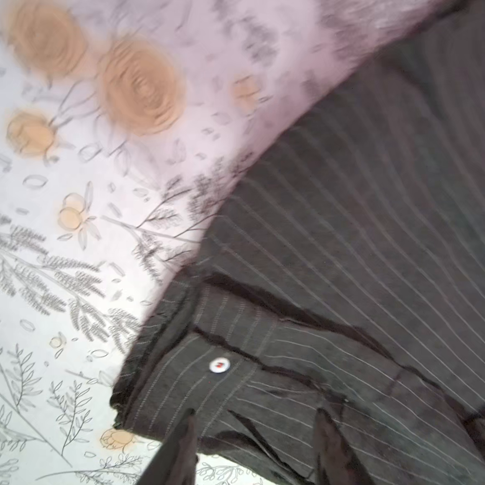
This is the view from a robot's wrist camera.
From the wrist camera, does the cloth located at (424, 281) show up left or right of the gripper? Right.
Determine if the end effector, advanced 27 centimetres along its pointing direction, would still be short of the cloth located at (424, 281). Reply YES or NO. NO.
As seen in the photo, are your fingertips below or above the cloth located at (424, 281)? Below.
